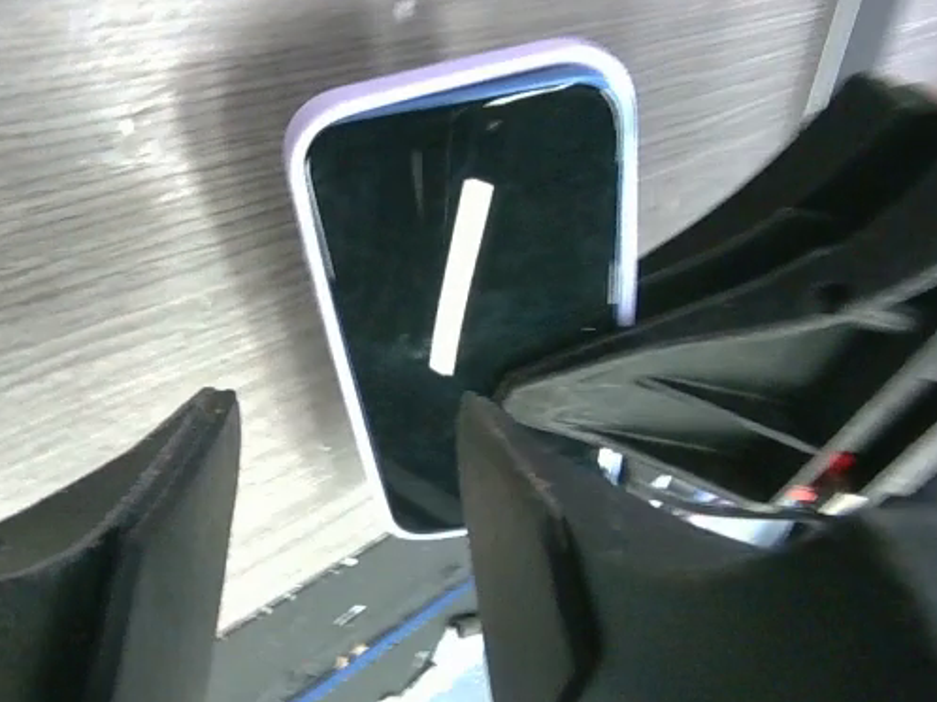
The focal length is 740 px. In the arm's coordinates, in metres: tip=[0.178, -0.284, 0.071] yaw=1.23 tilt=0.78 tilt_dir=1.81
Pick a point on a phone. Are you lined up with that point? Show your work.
Phone: at (464, 189)
Spot straight below the gripper: (201, 303)
Gap right in the image ≈ 0.039 m
Gap up in the image ≈ 0.035 m
Image right, in the arm's axes = (cos(yaw), sin(yaw)) = (cos(1.23), sin(1.23)) = (0.334, 0.942)
Image up, in the arm's axes = (-sin(yaw), cos(yaw)) = (-0.942, 0.334)
Move = gap right × image right + gap up × image up = 0.039 × (0.334, 0.942) + 0.035 × (-0.942, 0.334) = (-0.020, 0.048) m
Goal = tip + move = (0.178, -0.284) + (-0.020, 0.048) = (0.158, -0.236) m
Distance to move = √((-0.020)² + 0.048²) = 0.052 m
Lined up (within 0.02 m)? 0.052 ≥ 0.02, so no
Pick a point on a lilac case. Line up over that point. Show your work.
Lilac case: at (564, 61)
Spot straight below the gripper: (201, 303)
Gap right in the image ≈ 0.053 m
Gap up in the image ≈ 0.062 m
Image right, in the arm's axes = (cos(yaw), sin(yaw)) = (cos(1.23), sin(1.23)) = (0.334, 0.942)
Image up, in the arm's axes = (-sin(yaw), cos(yaw)) = (-0.942, 0.334)
Move = gap right × image right + gap up × image up = 0.053 × (0.334, 0.942) + 0.062 × (-0.942, 0.334) = (-0.041, 0.071) m
Goal = tip + move = (0.178, -0.284) + (-0.041, 0.071) = (0.137, -0.213) m
Distance to move = √((-0.041)² + 0.071²) = 0.082 m
Lined up before moving (within 0.02 m)? 0.082 ≥ 0.02, so no
